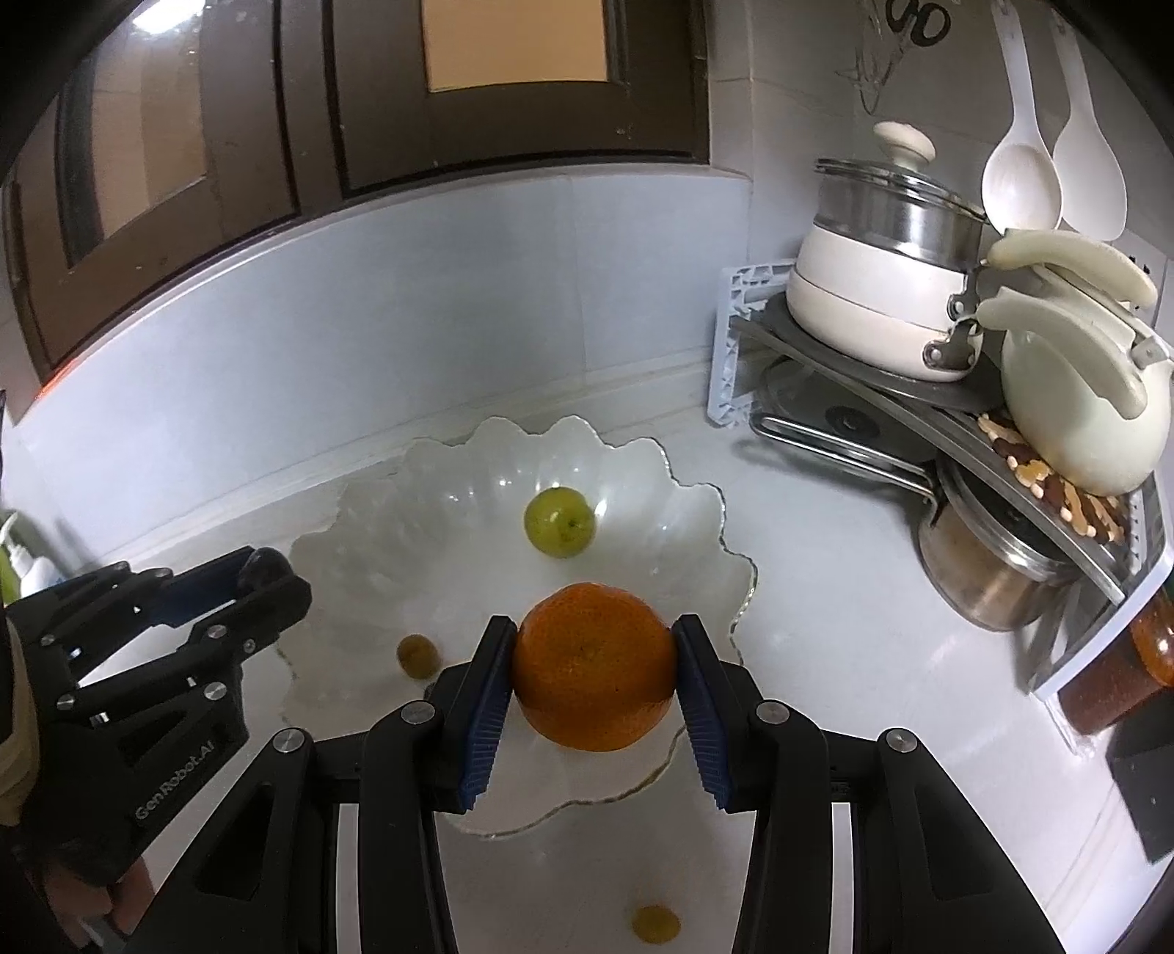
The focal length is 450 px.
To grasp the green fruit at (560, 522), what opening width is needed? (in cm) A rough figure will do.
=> around 5 cm
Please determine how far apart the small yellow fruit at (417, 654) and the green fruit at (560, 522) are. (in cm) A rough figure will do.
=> around 13 cm
